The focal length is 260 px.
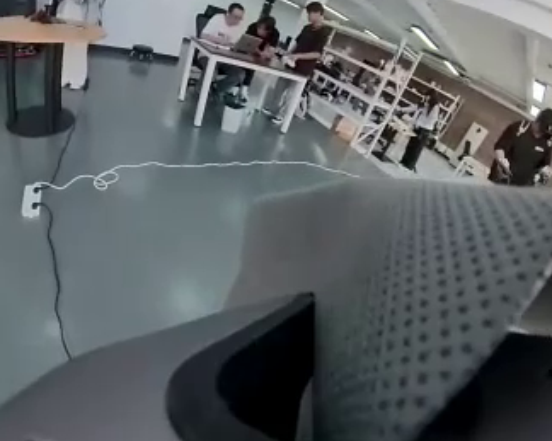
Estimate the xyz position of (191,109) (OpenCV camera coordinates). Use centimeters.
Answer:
(-102.6, -126.9, 283.1)

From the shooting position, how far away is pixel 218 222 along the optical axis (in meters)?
1.710

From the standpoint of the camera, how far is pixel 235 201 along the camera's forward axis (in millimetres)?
1925

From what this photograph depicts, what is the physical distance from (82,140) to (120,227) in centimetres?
96.1

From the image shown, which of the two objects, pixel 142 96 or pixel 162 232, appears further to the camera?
pixel 142 96

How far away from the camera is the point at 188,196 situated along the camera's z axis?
5.825 feet

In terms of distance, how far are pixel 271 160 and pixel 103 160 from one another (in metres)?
1.530

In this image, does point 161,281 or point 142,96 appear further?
point 142,96

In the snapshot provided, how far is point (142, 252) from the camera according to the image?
133.0 cm

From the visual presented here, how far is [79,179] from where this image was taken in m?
1.484

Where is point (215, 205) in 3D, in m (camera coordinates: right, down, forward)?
(-0.425, -0.102, 1.815)

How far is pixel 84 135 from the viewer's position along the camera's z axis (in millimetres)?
1786

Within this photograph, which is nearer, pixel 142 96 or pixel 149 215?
pixel 149 215

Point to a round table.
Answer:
[38,34]

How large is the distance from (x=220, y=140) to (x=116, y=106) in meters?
1.132

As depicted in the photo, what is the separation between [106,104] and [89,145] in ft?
2.650

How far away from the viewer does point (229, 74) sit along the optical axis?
312.4cm

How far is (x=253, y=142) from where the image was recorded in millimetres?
2786
